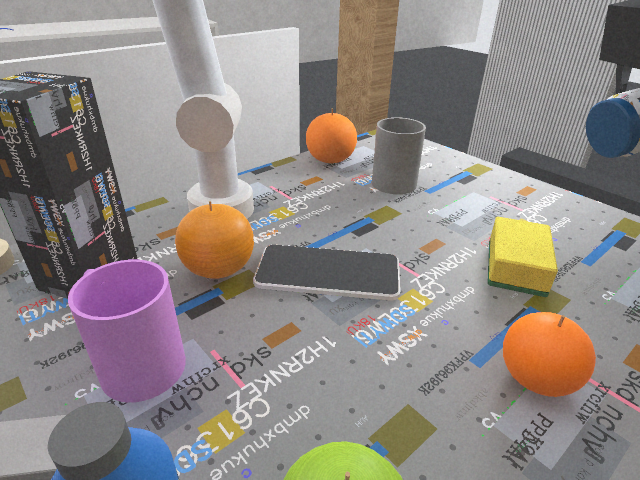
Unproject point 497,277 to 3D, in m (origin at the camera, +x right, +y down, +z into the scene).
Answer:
(0.190, 0.040, 0.477)

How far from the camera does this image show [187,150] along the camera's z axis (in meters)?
0.970

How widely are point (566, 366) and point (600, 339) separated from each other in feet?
0.399

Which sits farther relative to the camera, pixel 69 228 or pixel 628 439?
pixel 69 228

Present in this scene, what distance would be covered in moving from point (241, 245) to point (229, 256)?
0.056 feet

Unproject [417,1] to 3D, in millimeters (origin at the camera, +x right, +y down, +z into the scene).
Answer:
(1010, -2470, 4623)

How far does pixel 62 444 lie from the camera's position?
185mm

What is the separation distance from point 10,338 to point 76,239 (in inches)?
4.29

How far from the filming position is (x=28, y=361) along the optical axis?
1.277 feet

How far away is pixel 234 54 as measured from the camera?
0.945m

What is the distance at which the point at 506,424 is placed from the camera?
346mm

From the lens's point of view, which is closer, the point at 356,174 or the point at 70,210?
the point at 70,210

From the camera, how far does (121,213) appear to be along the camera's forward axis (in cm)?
46.8

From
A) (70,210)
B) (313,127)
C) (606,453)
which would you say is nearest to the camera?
(606,453)

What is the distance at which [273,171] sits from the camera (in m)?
0.717

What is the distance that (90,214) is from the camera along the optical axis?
1.394 feet

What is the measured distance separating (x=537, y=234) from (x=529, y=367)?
21.1 cm
